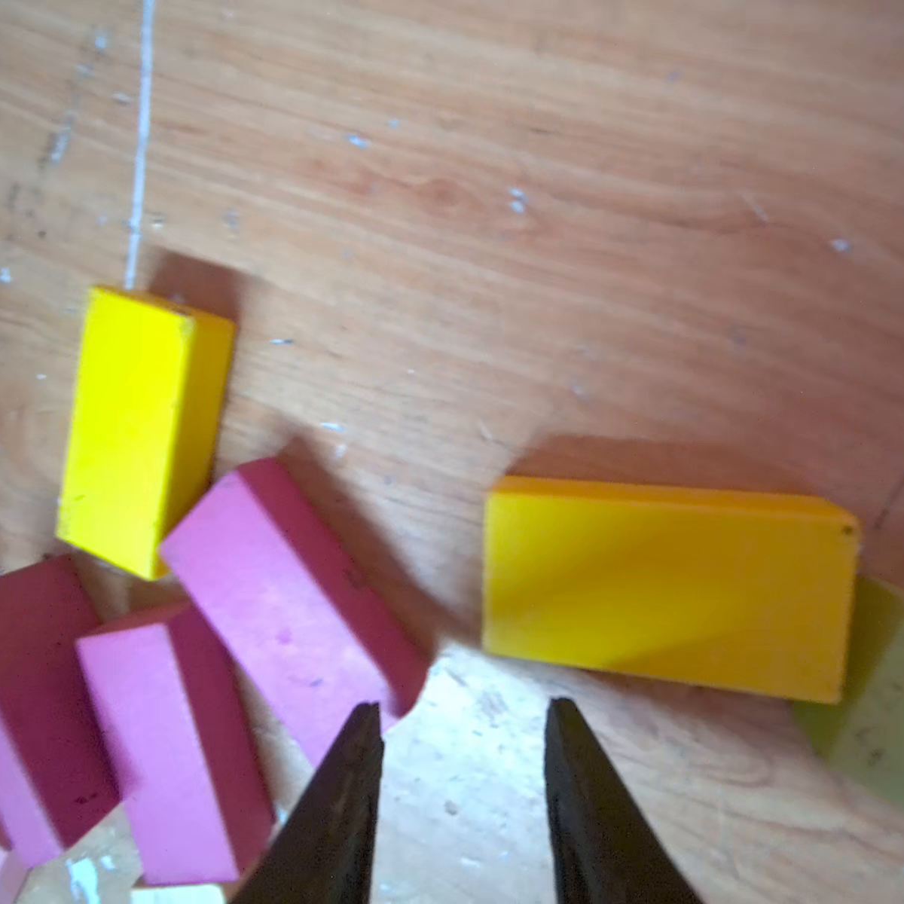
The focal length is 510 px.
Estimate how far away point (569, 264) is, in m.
0.101
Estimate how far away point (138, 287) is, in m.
0.127
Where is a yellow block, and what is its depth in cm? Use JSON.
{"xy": [658, 581], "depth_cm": 8.8}
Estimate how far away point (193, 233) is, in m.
0.122
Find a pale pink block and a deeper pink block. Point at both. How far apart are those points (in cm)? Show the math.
Pale pink block: pixel (322, 648), depth ~ 10.9 cm
Deeper pink block: pixel (1, 635), depth ~ 12.4 cm
Offset across the image ~ 8.3 cm
Depth offset = 12.4 - 10.9 = 1.5 cm
Distance = sqrt(offset across the image**2 + depth offset**2) = sqrt(8.3**2 + 1.5**2) = 8.4 cm
